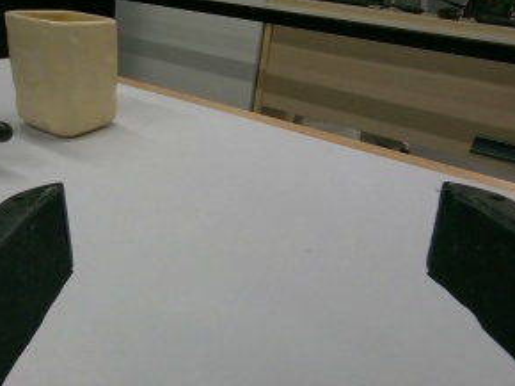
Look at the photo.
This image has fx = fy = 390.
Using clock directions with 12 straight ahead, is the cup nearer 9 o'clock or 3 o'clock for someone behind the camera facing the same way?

9 o'clock

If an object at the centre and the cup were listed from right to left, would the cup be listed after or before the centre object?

after

